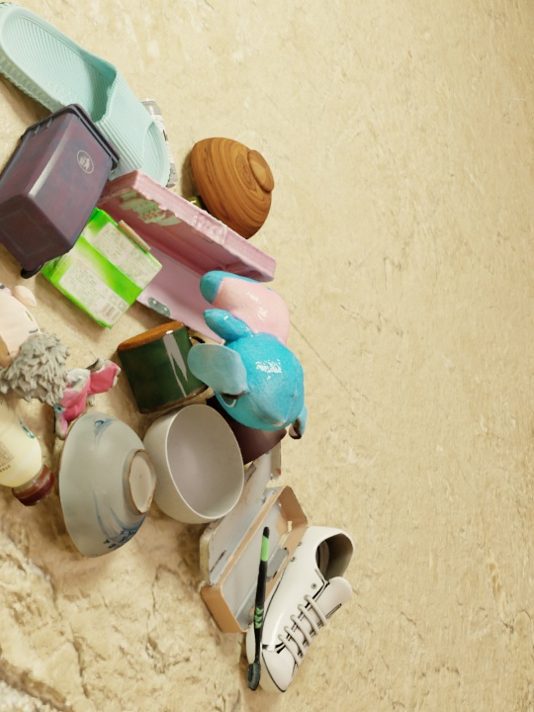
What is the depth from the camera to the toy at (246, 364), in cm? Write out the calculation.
Edge pixels: (246, 277), (246, 427)
True span across the line of sight ≈ 17.1 cm
Span in the image = 427 - 277 = 150 px
Focal length ≈ 910 px
Distance from the camera = focal length × true span / span in the image = 910 × 17.1 / 150 = 103.7 cm
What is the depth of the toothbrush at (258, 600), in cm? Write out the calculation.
Edge pixels: (265, 526), (252, 691)
True span across the line of sight ≈ 19.3 cm
Span in the image = √((265 - 252)² + (691 - 526)²) = 166 px
Distance from the camera = focal length × true span / span in the image = 910 × 19.3 / 166 = 105.8 cm
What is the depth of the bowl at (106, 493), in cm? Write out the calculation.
Edge pixels: (98, 412), (98, 556)
True span across the line of sight ≈ 14.6 cm
Span in the image = 556 - 412 = 144 px
Distance from the camera = focal length × true span / span in the image = 910 × 14.6 / 144 = 92.3 cm
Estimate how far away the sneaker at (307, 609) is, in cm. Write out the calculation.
Edge pixels: (349, 537), (260, 685)
True span across the line of sight ≈ 21.7 cm
Span in the image = √((349 - 260)² + (685 - 537)²) = 173 px
Distance from the camera = focal length × true span / span in the image = 910 × 21.7 / 173 = 114.1 cm
